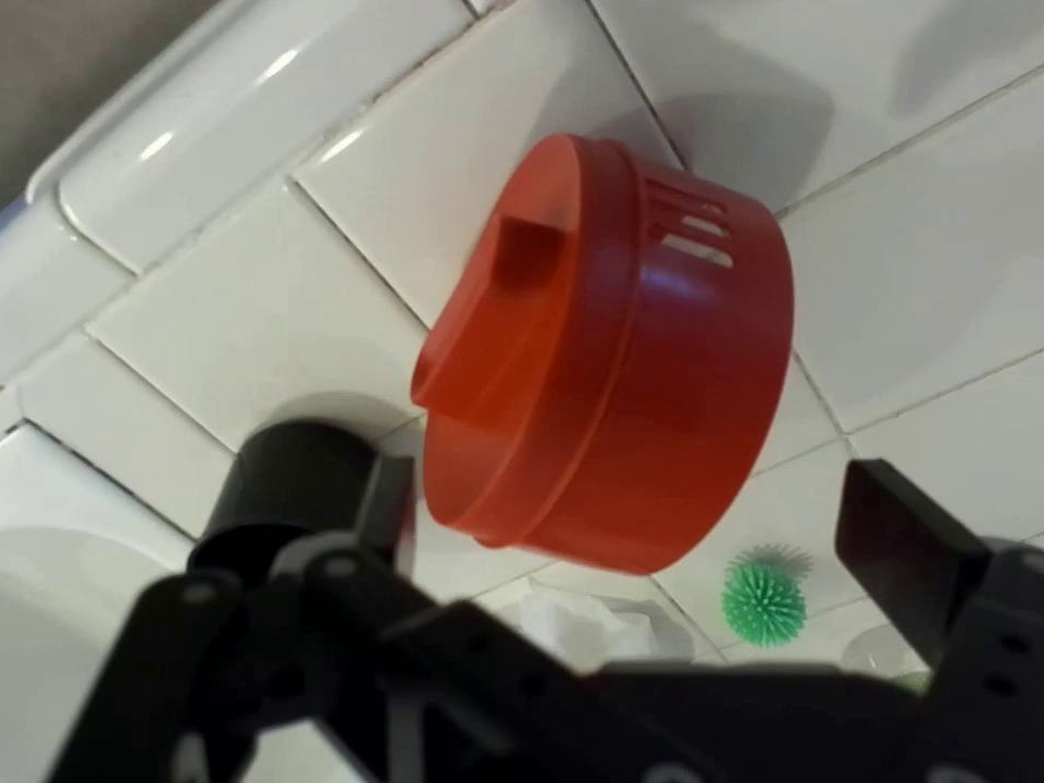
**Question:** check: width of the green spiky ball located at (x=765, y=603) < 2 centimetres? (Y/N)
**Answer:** N.

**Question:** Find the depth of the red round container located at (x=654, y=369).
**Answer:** Approximately 18.3 centimetres.

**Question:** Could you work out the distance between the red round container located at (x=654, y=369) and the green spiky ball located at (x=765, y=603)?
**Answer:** Approximately 23.7 centimetres.

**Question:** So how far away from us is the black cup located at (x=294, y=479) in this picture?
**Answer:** Approximately 31.6 centimetres.

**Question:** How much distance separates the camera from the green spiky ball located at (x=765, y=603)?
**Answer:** Approximately 37.4 centimetres.

